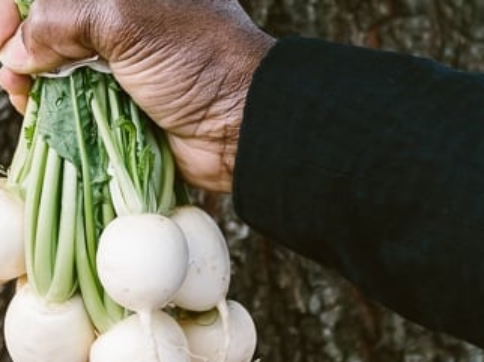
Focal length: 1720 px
I'm wondering how far pixel (314, 203) is from the white turnip at (202, 260).
(1) 0.034 meters
(2) 0.063 meters
=> 2
The white turnip at (202, 260) closer than 1.9 meters to the lens?
(1) Yes
(2) No
=> 1
Estimate, in the real 3D scene, the distance from pixel (427, 110) to pixel (169, 18).
(1) 0.054 meters
(2) 0.121 meters
(3) 0.182 meters
(4) 0.081 meters
=> 2
Estimate the distance between the camera and pixel (108, 152).
(1) 0.793 meters
(2) 1.661 meters
(3) 0.379 meters
(4) 0.181 meters
=> 1
Depth to pixel (169, 18), please.
(1) 0.316 meters
(2) 0.495 meters
(3) 0.776 meters
=> 3
Camera distance of pixel (427, 110)?
(1) 0.163 meters
(2) 0.745 meters
(3) 1.590 meters
(4) 0.349 meters
=> 2
